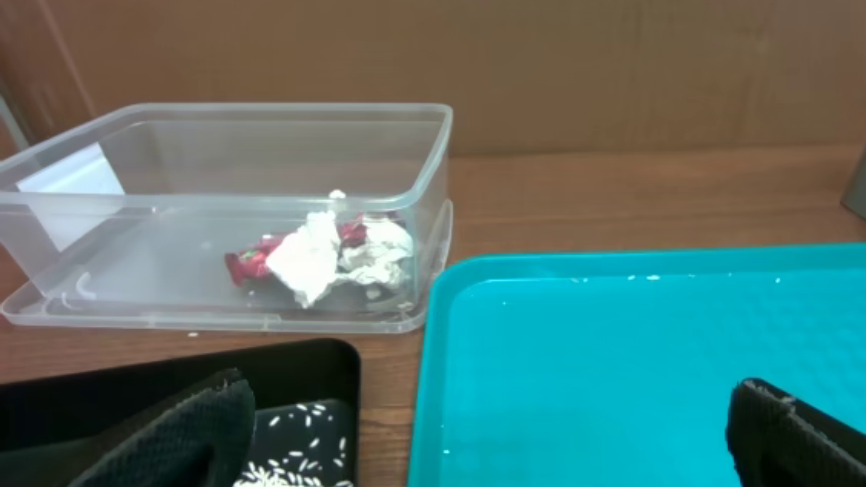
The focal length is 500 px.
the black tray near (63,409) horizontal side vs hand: Left.
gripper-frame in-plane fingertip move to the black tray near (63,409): Left 234 millimetres / down 140 millimetres.
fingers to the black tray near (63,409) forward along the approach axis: 126 millimetres.
